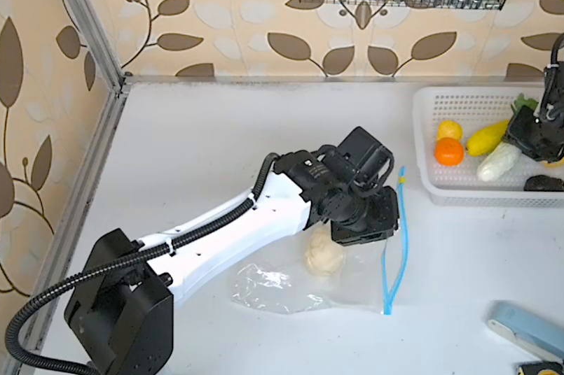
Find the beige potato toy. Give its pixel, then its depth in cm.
(324, 257), 88.4 cm
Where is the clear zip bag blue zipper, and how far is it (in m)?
(316, 269), 0.893 m
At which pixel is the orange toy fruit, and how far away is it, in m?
(448, 151), 1.050 m
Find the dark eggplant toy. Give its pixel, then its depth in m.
(539, 182), 0.983 m
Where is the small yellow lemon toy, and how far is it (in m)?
(448, 129), 1.078 m
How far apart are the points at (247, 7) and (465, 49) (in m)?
0.508
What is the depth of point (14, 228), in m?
0.895
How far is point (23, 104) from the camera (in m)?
0.913
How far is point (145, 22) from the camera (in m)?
1.140
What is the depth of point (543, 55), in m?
1.200
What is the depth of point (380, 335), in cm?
85.1
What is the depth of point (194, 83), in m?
1.235
